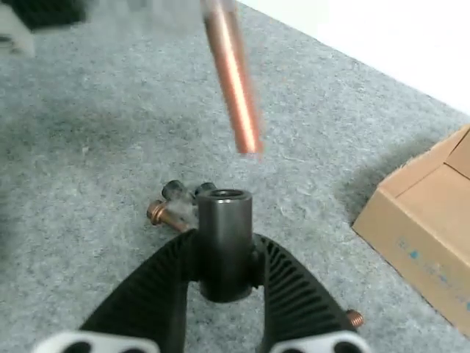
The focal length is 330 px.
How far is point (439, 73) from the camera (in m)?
0.415
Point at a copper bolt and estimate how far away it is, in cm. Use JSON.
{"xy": [158, 215], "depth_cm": 24.9}
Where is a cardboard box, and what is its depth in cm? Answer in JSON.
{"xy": [415, 217], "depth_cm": 22.1}
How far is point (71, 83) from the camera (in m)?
0.363
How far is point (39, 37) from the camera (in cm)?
42.4
